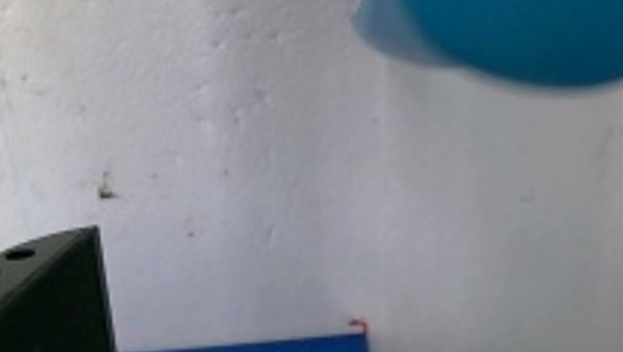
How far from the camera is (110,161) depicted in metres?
0.303

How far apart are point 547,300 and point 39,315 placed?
276 millimetres

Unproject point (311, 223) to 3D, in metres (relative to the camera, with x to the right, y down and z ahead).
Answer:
(0.001, 0.023, 0.305)

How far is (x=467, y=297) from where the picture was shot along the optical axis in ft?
1.012

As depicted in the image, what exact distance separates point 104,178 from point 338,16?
129mm

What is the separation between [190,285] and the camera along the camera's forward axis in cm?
31.3

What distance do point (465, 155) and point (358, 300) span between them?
0.284 feet

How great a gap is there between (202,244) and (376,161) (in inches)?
3.61

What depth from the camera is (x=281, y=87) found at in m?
0.293

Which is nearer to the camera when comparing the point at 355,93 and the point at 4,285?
the point at 4,285

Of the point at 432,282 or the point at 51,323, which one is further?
the point at 432,282

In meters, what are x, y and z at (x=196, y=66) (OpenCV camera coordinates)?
(-0.050, -0.047, 0.293)

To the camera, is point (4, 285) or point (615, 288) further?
point (615, 288)

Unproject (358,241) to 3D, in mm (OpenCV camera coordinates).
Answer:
(23, 31, 305)

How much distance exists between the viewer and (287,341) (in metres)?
0.315

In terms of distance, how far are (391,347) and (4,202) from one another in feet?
0.647

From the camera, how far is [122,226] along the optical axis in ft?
1.013

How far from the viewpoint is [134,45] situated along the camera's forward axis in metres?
0.293

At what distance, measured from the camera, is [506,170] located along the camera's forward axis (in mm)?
295

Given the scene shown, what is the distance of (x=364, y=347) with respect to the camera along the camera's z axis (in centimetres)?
29.8

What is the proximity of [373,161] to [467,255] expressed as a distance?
0.065 metres
